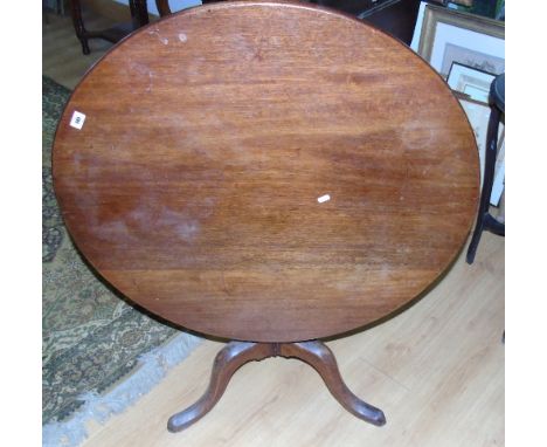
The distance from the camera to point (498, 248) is 2.80 m.
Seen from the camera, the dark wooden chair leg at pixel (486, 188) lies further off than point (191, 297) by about 0.60 m.
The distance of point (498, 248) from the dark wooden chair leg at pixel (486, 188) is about 0.26 m.
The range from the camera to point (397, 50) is 1.75 m.
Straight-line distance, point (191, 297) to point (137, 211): 0.24 m.
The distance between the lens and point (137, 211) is 1.91 m.
